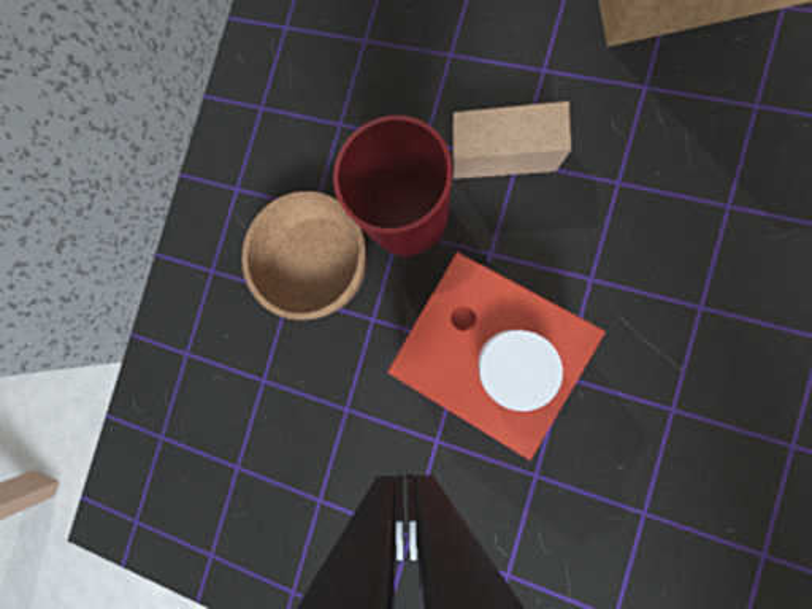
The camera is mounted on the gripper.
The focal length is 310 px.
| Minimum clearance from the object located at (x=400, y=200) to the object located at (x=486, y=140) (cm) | 1.0 |
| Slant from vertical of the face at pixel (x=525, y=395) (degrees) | 90 |
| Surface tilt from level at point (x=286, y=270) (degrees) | 0 |
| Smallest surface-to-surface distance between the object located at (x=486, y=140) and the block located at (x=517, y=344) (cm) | 5.0 |
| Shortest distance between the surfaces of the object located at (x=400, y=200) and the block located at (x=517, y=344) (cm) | 1.5 |
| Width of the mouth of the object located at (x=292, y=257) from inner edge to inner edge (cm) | 6.2 |
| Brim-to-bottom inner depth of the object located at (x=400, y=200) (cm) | 5.0 |
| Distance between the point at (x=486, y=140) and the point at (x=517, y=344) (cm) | 10.1 |
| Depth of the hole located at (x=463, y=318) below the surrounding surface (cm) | 0.6 |
